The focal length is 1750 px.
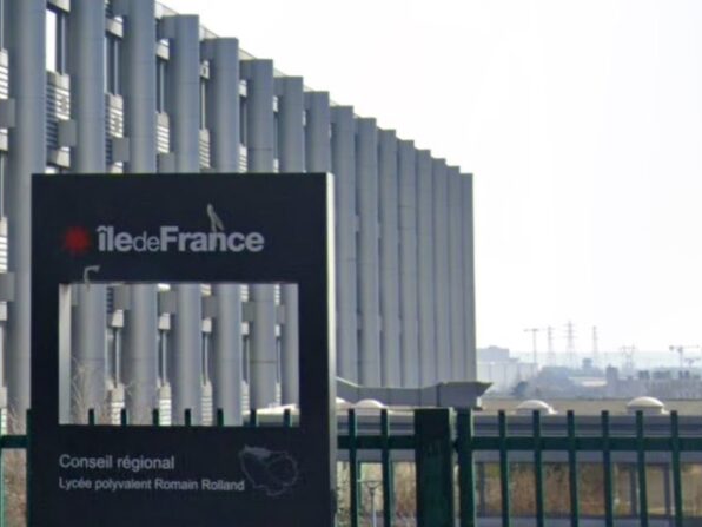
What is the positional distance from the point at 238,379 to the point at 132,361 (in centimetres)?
888

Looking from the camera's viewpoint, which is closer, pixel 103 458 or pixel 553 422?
pixel 103 458

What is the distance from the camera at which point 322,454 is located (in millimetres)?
11553

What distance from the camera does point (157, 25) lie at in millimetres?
62349

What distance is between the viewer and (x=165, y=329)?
6232 cm

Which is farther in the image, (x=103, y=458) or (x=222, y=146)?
(x=222, y=146)

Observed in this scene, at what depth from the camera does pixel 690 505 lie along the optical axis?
52.5 metres

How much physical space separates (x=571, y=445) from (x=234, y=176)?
2848mm

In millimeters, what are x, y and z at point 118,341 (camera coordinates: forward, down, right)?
(57578, 2568, -7683)

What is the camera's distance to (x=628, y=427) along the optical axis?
176 ft

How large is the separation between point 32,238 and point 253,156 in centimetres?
6044

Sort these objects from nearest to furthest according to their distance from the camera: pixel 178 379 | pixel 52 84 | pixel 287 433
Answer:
pixel 287 433, pixel 52 84, pixel 178 379

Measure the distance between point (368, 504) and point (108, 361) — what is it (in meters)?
17.8

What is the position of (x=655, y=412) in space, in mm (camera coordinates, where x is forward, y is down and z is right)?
(60966, 5152, 10566)

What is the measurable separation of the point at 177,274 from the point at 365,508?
30.4 metres

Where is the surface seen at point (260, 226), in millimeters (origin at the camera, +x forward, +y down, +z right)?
(11723, -245, -605)

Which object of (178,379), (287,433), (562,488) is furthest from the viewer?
(178,379)

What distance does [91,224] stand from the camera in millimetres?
11843

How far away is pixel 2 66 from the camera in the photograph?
4884cm

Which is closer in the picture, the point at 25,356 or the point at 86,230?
the point at 86,230

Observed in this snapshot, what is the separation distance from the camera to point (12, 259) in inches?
1908

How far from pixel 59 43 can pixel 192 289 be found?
11534 mm

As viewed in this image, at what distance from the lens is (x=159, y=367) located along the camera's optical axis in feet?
203
